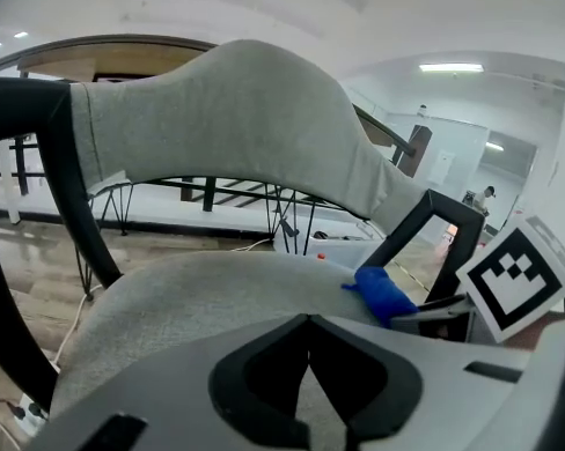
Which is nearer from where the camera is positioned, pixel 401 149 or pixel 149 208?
pixel 149 208

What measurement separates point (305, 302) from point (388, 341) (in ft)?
0.48

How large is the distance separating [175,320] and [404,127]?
455.7cm

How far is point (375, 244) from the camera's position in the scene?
0.96 meters

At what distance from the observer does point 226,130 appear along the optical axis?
25.9 centimetres

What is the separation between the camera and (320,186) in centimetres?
34.2

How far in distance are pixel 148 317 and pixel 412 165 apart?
1.96m

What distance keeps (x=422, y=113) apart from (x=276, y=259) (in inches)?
73.71

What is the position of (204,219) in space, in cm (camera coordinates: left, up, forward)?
(45.3, 3.8, 98.5)

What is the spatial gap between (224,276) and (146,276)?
3.65 inches

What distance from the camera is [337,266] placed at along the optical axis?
0.971 ft

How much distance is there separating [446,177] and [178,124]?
375.8 cm

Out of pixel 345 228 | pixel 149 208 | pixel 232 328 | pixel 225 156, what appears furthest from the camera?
pixel 345 228

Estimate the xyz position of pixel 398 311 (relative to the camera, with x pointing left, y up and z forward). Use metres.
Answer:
(-0.138, -0.105, 0.170)

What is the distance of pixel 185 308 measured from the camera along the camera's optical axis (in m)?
0.15

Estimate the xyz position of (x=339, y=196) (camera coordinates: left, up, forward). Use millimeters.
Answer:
(-115, 61, 338)

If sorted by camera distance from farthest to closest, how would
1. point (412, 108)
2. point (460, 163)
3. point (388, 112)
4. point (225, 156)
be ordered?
1. point (388, 112)
2. point (412, 108)
3. point (460, 163)
4. point (225, 156)

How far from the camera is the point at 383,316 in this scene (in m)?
0.18

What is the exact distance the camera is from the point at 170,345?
4.55 inches

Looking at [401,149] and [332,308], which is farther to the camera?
[401,149]

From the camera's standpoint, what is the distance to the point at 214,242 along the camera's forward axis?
95.8cm

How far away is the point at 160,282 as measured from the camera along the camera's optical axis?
0.17 metres
